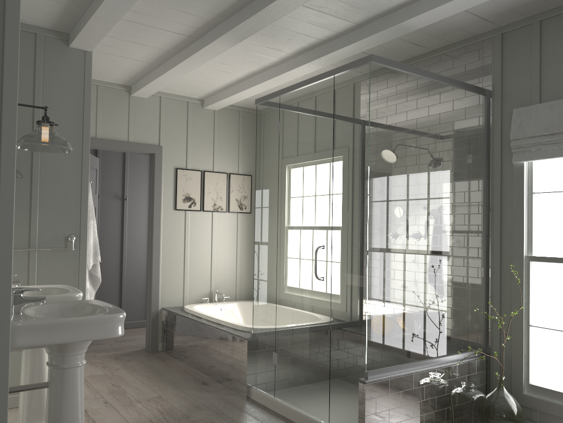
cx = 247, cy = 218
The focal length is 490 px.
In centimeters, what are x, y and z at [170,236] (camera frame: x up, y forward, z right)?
(-19, 528, -83)

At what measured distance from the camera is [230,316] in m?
5.37

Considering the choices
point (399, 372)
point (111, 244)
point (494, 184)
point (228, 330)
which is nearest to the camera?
point (399, 372)

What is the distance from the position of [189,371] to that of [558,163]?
338cm

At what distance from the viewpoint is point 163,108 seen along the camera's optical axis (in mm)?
5242

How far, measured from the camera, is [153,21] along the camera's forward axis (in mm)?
3464

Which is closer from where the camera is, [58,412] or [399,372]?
[58,412]

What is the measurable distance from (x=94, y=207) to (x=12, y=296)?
3315 millimetres

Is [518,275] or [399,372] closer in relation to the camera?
[399,372]

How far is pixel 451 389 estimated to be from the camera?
3200 mm

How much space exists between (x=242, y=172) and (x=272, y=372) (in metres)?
2.77

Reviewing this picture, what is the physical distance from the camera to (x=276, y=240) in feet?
11.8

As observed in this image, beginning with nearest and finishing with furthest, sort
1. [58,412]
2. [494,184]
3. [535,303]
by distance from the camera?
[58,412] < [535,303] < [494,184]

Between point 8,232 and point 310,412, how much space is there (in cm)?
227

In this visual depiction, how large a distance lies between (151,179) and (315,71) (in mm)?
2039

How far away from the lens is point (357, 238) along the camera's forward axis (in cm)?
292

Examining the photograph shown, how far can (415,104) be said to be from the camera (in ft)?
10.2

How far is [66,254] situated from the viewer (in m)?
3.71

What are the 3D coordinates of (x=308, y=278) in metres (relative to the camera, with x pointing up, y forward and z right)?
(-0.40, 3.29, 0.41)

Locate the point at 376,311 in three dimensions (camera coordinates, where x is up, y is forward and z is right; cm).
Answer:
(-55, 288, 76)

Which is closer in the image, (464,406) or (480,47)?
(464,406)

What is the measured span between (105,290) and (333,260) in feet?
13.0

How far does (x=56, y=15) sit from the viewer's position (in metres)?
3.40
